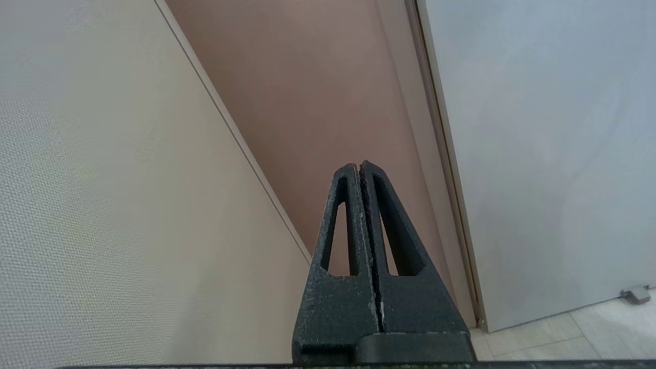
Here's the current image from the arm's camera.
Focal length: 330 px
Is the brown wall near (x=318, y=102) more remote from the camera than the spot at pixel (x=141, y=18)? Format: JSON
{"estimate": true}
